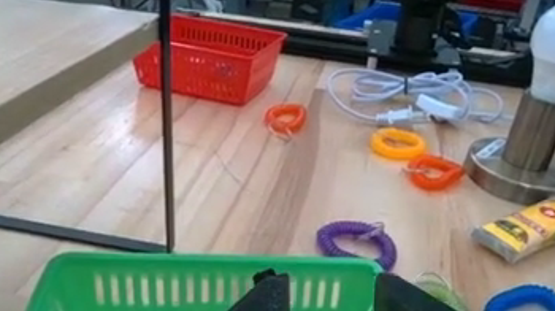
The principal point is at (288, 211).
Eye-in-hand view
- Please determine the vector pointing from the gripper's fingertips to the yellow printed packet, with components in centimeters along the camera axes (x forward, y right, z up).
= (26.0, 17.9, 1.1)
